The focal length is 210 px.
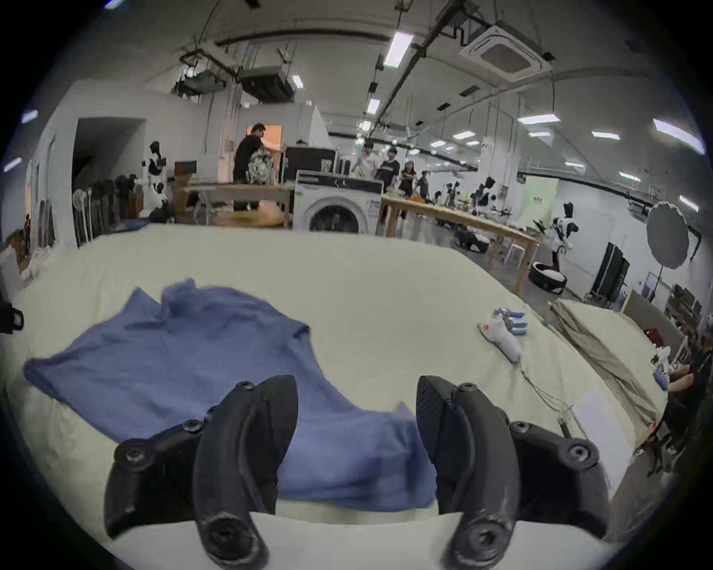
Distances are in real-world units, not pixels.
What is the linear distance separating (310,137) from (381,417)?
680.5cm

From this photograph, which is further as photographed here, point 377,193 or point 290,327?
point 377,193

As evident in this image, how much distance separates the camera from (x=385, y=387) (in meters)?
0.287

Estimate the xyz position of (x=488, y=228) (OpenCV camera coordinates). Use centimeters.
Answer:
(110.3, -47.6, 149.5)

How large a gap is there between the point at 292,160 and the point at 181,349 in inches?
126.93

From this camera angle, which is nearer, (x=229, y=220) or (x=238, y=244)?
(x=238, y=244)

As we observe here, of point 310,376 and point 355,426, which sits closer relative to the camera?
point 355,426

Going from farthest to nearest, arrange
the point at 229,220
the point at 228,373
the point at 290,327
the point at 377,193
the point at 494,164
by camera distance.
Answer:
the point at 494,164 > the point at 229,220 > the point at 377,193 > the point at 290,327 > the point at 228,373

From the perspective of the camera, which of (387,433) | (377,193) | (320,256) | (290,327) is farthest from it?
(377,193)

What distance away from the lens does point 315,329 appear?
38.4 cm

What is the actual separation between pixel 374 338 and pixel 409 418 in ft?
0.558

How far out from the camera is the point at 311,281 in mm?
542

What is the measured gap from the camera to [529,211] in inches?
141.95

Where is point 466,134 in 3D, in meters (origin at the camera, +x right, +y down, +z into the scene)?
(3.912, -5.359, 5.557)

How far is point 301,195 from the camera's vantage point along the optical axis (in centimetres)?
132.7

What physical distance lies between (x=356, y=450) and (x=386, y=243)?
0.872 m

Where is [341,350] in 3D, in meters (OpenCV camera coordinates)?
(-0.026, 0.111, 0.346)

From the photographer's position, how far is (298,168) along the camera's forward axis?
2784 mm

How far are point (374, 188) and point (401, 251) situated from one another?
2.237ft

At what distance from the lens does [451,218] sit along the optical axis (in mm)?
1463

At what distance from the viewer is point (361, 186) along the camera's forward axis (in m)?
1.328

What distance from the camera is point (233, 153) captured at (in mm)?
4897

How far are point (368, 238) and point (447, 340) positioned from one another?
27.64 inches
